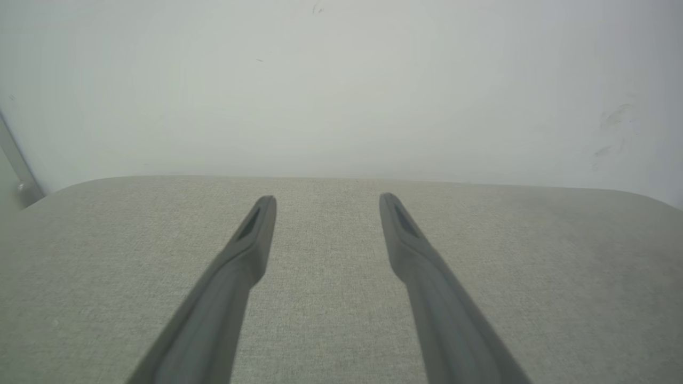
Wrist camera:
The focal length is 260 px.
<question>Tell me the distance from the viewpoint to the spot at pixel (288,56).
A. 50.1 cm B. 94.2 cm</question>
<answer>A</answer>
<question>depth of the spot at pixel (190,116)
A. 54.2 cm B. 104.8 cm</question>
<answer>A</answer>
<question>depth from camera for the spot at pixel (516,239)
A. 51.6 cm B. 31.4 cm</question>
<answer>B</answer>
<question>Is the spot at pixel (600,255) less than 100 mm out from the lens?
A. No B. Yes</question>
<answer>A</answer>
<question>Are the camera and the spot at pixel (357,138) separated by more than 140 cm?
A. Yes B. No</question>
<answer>B</answer>
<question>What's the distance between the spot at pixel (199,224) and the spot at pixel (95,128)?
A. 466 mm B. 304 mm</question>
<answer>A</answer>
